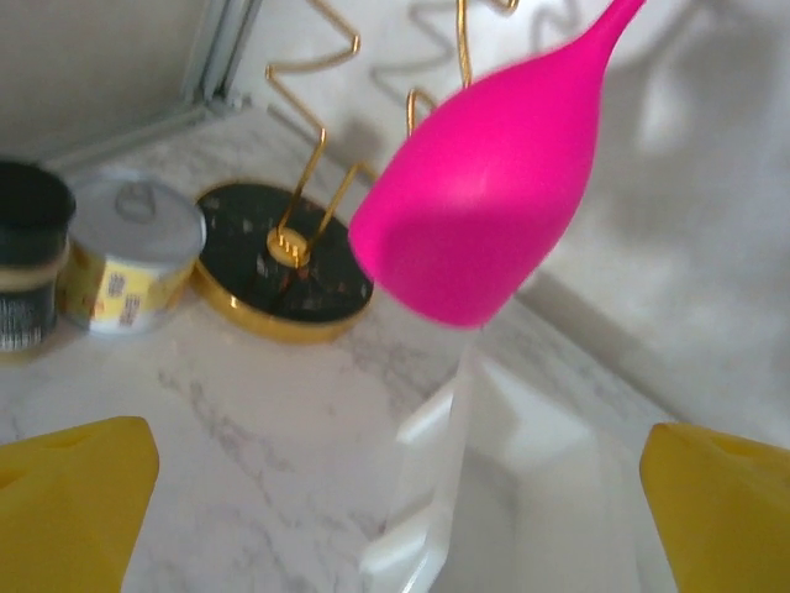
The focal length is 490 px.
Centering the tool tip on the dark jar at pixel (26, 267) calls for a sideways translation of 153 millimetres to the left.
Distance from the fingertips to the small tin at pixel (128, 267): 208 millimetres.
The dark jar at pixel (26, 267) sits 196 millimetres from the camera.
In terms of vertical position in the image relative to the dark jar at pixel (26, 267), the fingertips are further down.
